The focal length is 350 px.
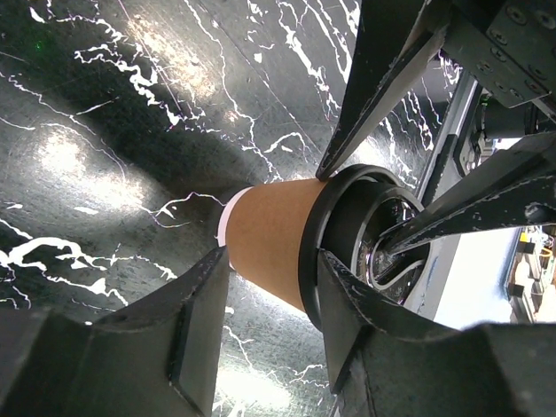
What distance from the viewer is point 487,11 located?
0.11 metres

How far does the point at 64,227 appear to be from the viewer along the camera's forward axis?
161mm

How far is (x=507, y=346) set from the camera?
34 mm

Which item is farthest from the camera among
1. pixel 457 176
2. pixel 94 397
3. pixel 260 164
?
pixel 457 176

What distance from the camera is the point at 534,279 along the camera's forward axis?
87.2cm

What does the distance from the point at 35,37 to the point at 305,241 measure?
0.14 meters

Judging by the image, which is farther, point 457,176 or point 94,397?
point 457,176

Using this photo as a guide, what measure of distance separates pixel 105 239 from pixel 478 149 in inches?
20.24

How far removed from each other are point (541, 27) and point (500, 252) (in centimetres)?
72.3

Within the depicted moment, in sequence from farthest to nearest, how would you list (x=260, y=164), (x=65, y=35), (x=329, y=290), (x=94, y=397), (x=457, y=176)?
(x=457, y=176)
(x=260, y=164)
(x=65, y=35)
(x=329, y=290)
(x=94, y=397)

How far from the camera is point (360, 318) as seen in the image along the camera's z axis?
3.04 inches

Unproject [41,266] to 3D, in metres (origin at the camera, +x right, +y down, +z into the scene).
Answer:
(-0.108, 0.027, 0.156)

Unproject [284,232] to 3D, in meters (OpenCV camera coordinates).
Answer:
(0.003, 0.012, 0.165)

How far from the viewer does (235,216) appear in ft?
0.69

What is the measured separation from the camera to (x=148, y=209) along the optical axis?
188 millimetres

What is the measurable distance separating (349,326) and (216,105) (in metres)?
0.17

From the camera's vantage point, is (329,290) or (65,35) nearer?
(329,290)

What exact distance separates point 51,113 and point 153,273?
0.10 meters

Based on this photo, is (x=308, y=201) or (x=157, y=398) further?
(x=308, y=201)

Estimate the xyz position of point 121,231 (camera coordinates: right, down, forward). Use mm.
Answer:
(-82, 12, 179)

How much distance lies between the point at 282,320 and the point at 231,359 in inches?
2.00

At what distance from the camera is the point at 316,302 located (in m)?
0.15

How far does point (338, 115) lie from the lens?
29.4 centimetres
